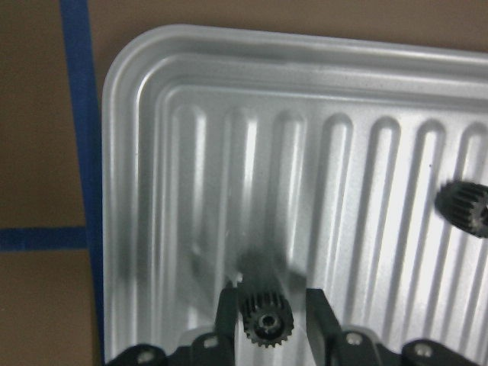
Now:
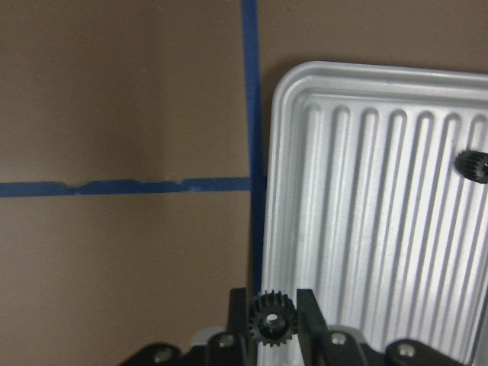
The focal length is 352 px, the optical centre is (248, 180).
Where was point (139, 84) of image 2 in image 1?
out of view
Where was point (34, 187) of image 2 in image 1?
out of view
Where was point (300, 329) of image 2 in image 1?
on the gripper
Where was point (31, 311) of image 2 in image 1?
out of view
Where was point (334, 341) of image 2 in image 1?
on the gripper
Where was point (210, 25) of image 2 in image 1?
out of view
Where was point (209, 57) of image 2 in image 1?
out of view
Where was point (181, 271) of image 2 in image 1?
out of view
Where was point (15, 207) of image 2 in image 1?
out of view
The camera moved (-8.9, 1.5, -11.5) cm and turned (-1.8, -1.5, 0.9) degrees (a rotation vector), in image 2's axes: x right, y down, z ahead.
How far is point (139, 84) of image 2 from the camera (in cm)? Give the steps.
Match in image 1: out of view, so can't triangulate
Depth ≈ 23.8 cm
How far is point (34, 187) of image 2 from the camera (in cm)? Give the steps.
Match in image 1: out of view, so can't triangulate
Depth ≈ 25.0 cm
